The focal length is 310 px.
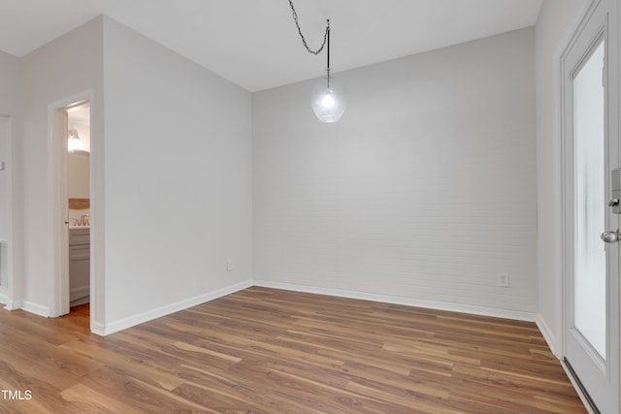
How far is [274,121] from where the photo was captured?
174 inches

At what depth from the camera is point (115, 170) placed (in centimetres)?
283

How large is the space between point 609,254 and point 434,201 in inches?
76.5

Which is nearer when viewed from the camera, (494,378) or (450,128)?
(494,378)

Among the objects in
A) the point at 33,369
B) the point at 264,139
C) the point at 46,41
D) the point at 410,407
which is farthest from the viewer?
the point at 264,139

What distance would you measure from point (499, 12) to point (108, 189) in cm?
377

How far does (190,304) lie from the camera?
11.7 feet

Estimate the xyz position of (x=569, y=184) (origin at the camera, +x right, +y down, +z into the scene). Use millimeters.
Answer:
(1679, -145, 2045)

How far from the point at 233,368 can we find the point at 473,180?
2.79m

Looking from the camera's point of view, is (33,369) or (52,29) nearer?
(33,369)

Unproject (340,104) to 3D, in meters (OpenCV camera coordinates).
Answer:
(0.26, -0.90, 2.76)

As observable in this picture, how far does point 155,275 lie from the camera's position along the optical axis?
3.18 metres

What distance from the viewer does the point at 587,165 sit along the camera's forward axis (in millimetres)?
1818

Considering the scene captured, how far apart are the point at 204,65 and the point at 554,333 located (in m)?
4.31

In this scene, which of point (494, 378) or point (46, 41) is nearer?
point (494, 378)

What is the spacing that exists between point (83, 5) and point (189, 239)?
91.7 inches

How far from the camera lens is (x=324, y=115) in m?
2.78

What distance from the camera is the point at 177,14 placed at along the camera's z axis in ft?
9.15

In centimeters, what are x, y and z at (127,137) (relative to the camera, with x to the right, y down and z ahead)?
(-170, -65, 293)

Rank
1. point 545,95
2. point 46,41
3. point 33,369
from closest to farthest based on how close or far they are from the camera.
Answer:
point 33,369 → point 545,95 → point 46,41

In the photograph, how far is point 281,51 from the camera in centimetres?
346

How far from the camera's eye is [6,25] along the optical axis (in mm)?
2924

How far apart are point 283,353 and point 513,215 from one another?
2477 mm
